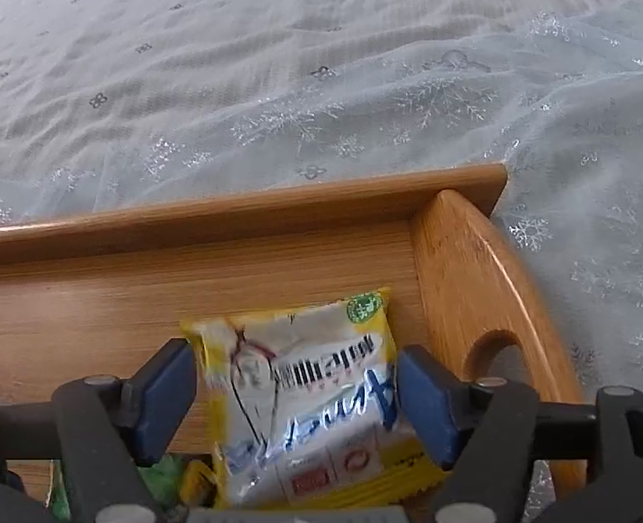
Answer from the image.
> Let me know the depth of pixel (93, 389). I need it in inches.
approx. 3.7 inches
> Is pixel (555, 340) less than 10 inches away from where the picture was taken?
yes
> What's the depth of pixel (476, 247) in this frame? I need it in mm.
approx. 198 millimetres
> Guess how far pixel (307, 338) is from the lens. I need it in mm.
approx. 176 millimetres
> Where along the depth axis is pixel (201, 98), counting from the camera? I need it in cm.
approx. 33.9 centimetres
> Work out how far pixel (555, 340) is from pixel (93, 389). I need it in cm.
approx. 12.5 centimetres
